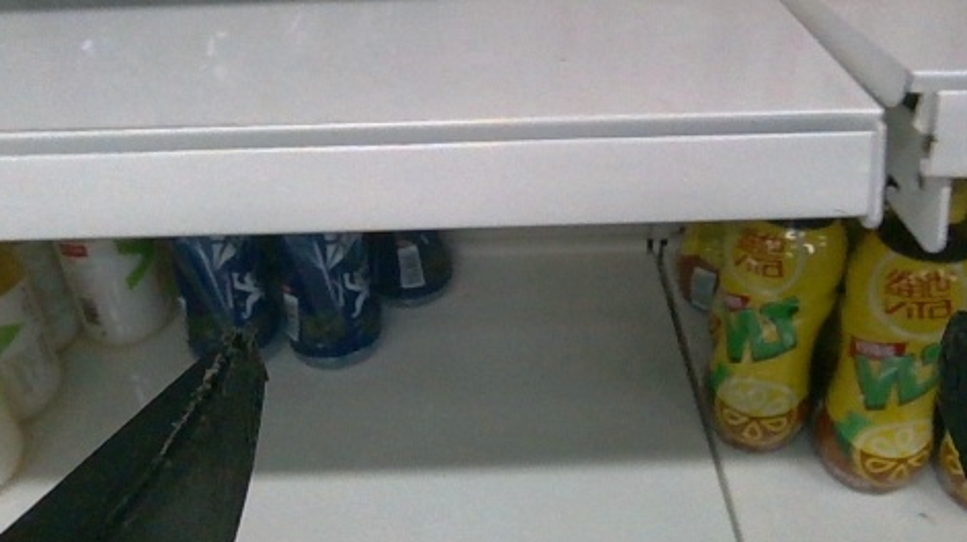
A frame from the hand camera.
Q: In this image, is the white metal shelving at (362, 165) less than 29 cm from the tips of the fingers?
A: Yes
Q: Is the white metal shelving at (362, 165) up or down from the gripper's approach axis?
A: Down
